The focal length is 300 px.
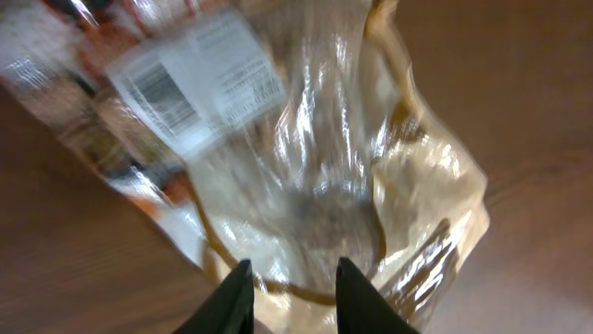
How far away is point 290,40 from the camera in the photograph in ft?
0.492

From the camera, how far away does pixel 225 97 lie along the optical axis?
0.108 metres

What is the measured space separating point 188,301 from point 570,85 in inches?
15.28

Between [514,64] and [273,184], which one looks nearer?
[273,184]

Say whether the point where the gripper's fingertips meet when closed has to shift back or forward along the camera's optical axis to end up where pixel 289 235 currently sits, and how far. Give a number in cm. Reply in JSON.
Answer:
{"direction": "forward", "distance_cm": 6.1}

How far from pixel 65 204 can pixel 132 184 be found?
0.076 feet

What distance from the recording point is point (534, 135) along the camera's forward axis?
270 millimetres

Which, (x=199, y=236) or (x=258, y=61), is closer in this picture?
(x=258, y=61)

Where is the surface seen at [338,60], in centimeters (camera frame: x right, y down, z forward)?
(2.3, -5.8, 16.3)

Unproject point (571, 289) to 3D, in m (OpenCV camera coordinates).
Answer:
(0.303, 0.135, 0.329)

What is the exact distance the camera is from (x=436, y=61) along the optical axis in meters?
0.202

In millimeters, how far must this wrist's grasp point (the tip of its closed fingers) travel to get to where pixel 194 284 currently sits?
63

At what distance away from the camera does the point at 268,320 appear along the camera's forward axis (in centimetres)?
15.3

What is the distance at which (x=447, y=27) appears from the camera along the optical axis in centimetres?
20.5

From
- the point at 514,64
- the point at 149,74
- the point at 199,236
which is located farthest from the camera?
the point at 514,64

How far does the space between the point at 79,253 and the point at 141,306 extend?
0.033m

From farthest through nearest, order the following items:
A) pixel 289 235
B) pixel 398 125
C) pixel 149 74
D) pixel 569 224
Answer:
1. pixel 569 224
2. pixel 398 125
3. pixel 289 235
4. pixel 149 74

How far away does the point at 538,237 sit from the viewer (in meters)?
0.286

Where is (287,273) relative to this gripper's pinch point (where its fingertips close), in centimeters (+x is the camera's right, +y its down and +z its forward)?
(-0.4, 2.1, 6.1)

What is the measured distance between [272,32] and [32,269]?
13.7cm

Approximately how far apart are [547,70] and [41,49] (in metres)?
0.365

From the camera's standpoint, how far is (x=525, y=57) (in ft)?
0.836

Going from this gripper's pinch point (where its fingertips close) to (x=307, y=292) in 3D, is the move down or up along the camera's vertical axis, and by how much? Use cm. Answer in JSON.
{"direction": "down", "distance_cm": 3.4}

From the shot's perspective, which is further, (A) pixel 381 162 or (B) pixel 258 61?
(A) pixel 381 162

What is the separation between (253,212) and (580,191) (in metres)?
0.375

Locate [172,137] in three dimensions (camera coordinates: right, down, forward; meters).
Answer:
(-0.045, -0.011, 0.109)

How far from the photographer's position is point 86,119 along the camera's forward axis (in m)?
0.112
